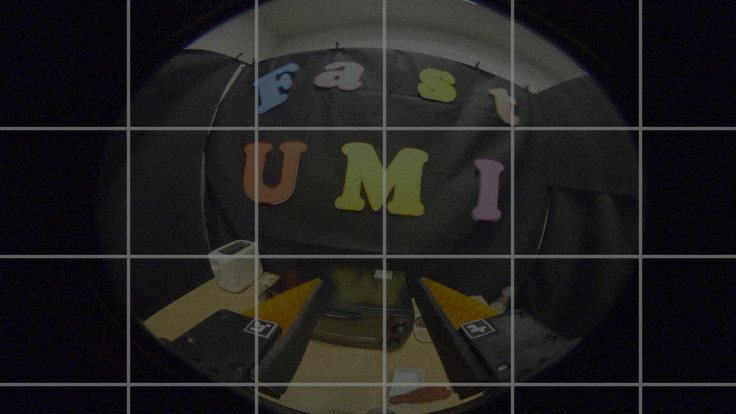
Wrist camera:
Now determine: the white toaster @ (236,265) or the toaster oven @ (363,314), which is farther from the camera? The white toaster is farther.
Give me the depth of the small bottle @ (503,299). It's about 59.3 cm away.
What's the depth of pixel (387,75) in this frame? About 67.4 cm.
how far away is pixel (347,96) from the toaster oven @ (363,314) 91.4 cm
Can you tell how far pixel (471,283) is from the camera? Maybe 75.2 cm.
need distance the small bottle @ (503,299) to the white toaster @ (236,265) 111.9 cm or so.
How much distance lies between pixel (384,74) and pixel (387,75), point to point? It's about 1.8 cm.
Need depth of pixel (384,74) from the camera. It's 67.3 cm away.
